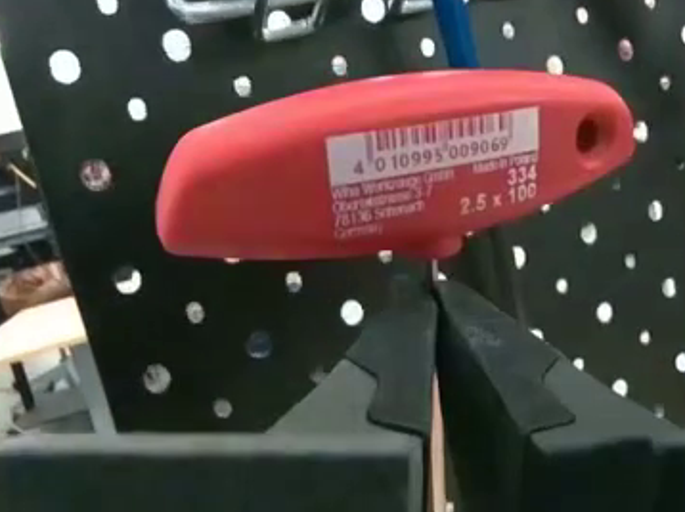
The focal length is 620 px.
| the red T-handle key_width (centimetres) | 2.7 |
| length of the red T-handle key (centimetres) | 7.3 |
